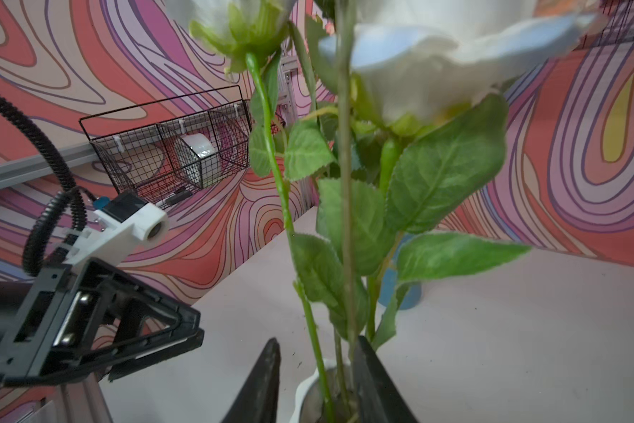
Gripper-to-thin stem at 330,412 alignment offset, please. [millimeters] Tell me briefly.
It needs 9 millimetres right and 85 millimetres down.
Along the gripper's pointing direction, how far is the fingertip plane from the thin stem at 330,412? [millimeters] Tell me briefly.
About 21 millimetres, forward only.
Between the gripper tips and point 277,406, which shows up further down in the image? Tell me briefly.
Point 277,406 is further down in the image.
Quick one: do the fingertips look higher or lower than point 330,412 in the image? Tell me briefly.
The fingertips are higher in the image.
